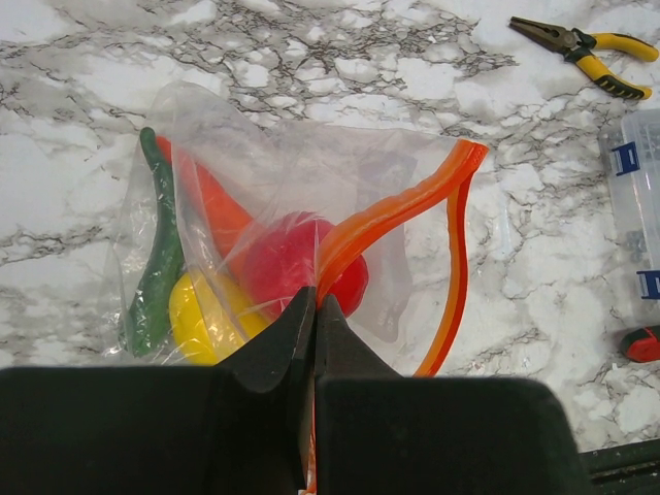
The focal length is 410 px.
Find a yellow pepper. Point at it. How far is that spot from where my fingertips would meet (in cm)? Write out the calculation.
Where the fingertips would meet: at (315, 303), depth ≈ 14.9 cm
Yellow pepper: at (207, 339), depth ≈ 28.5 cm
Ahead = object depth − fingertip depth = 28.5 − 14.9 = 13.6 cm
Right of the fingertips ≈ -8.2 cm
Down from the fingertips ≈ 4.3 cm
Total distance = √(ahead² + right² + down²) = √(13.6² + (-8.2)² + 4.3²) = 16.5 cm
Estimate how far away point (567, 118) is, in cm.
39.9
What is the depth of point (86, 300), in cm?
30.6
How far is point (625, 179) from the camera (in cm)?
37.5
